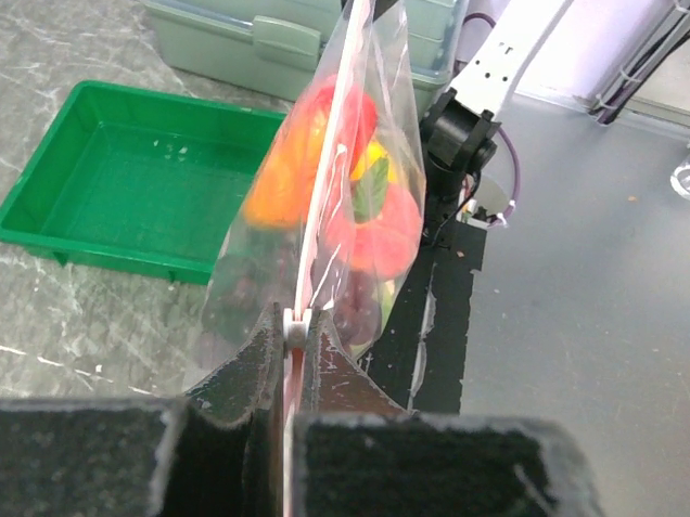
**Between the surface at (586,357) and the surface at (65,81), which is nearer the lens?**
The surface at (586,357).

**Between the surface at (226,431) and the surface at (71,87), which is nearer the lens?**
The surface at (226,431).

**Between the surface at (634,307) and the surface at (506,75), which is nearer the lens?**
The surface at (506,75).

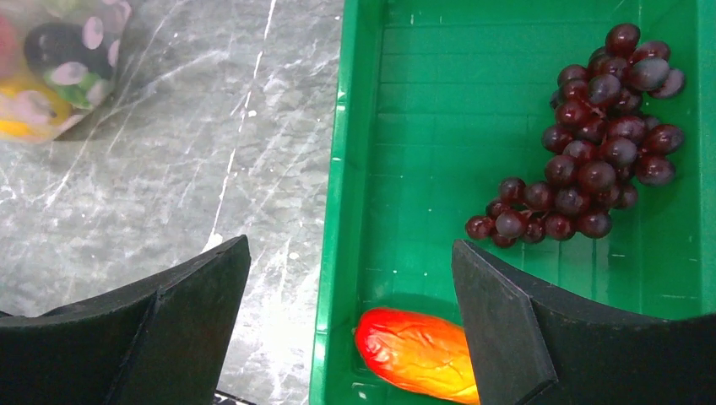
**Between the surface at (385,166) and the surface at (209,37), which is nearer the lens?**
The surface at (385,166).

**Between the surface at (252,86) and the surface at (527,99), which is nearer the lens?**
The surface at (527,99).

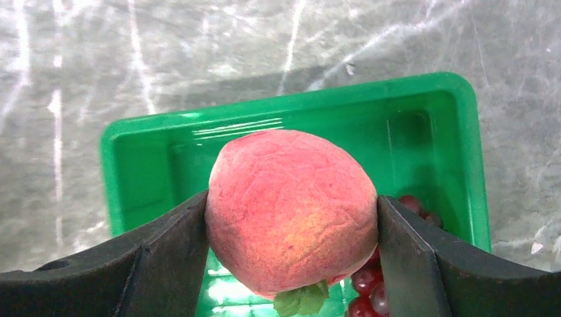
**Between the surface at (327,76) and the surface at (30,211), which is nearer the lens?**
The surface at (327,76).

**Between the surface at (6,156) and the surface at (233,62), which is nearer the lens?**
The surface at (233,62).

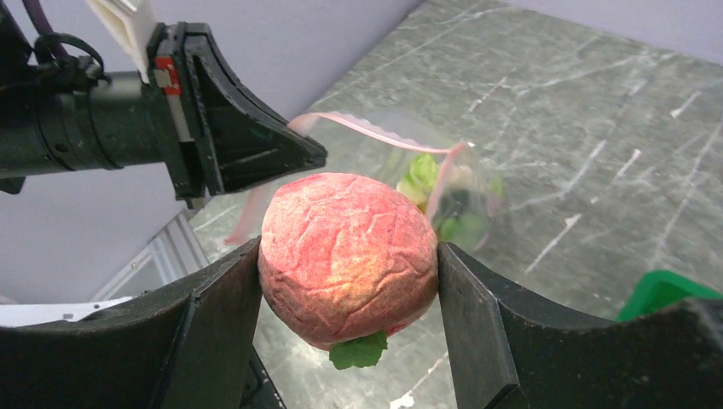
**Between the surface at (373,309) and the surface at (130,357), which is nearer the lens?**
The surface at (130,357).

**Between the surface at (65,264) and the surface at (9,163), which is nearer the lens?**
The surface at (9,163).

